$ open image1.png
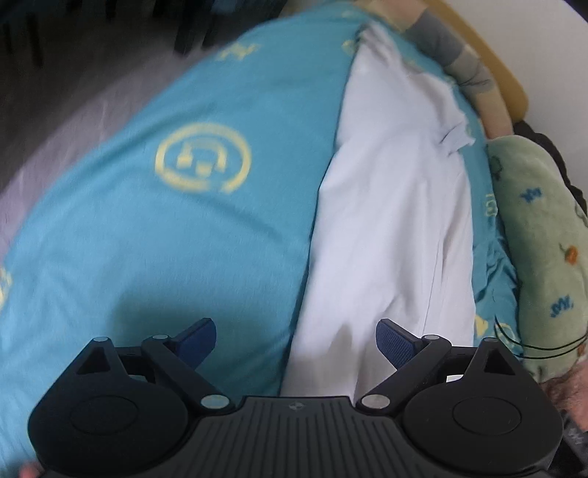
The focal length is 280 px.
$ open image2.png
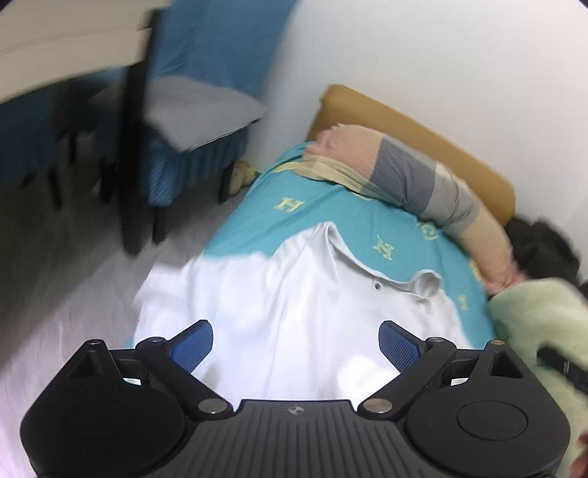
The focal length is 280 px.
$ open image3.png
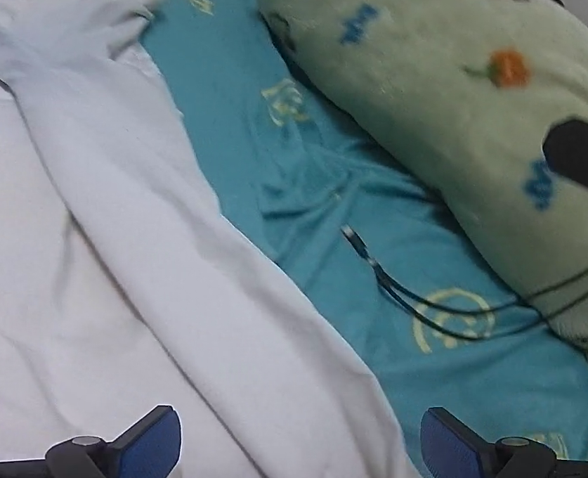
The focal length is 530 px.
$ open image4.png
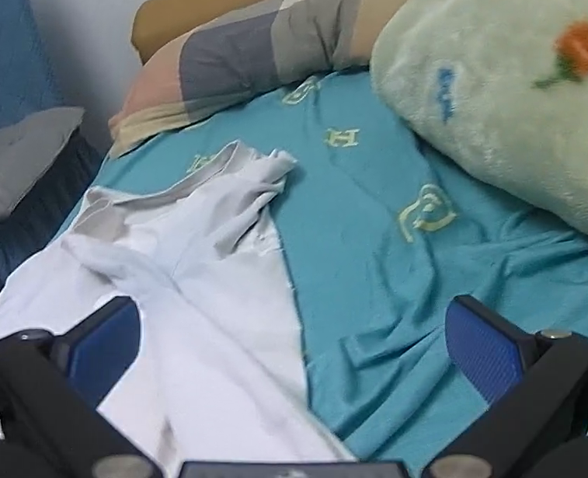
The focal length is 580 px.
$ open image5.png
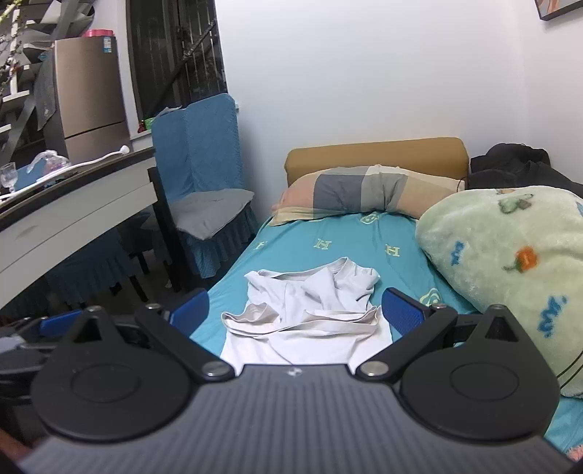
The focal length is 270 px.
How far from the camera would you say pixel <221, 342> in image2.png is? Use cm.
25.1 centimetres

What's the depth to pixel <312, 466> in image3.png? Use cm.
24.2 centimetres

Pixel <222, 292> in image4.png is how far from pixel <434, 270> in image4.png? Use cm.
17.1 centimetres

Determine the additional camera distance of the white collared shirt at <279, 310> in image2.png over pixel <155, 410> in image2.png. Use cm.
24.6 centimetres

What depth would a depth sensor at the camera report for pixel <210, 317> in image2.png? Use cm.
26.8 centimetres

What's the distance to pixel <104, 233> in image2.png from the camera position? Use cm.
75.9 centimetres

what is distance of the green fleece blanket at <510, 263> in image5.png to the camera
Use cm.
32.5 centimetres

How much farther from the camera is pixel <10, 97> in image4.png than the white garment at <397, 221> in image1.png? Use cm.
98.5 centimetres

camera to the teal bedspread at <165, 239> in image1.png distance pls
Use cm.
16.4 centimetres

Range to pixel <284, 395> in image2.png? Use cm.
22.7 centimetres

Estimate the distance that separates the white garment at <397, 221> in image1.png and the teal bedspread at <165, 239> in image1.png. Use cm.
20.8 centimetres

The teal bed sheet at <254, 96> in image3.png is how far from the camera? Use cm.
49.2 centimetres

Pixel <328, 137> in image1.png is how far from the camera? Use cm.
25.9 centimetres

